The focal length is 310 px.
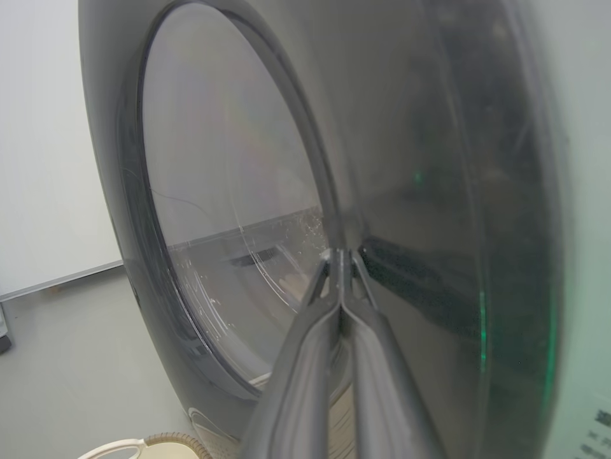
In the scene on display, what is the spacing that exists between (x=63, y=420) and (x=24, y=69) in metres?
0.883

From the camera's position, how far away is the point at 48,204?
100.7cm

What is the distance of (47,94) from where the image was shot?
2.950 feet

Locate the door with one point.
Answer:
(228,191)

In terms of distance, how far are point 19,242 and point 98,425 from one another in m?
0.716

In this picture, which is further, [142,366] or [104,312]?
[104,312]

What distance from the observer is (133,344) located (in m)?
0.757

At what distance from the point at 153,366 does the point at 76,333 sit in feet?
0.904

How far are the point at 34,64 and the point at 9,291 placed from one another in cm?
68.1

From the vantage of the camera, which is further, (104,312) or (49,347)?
(104,312)

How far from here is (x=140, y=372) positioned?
67.5cm

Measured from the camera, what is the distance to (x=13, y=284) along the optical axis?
1012 millimetres

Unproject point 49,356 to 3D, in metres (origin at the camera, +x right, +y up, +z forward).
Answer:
(-0.580, -0.287, 0.739)

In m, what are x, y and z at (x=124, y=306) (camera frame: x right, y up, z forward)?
(-0.500, -0.214, 0.909)

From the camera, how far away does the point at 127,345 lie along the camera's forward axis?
0.758m

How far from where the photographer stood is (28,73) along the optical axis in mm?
871

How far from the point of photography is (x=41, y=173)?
97.3 centimetres
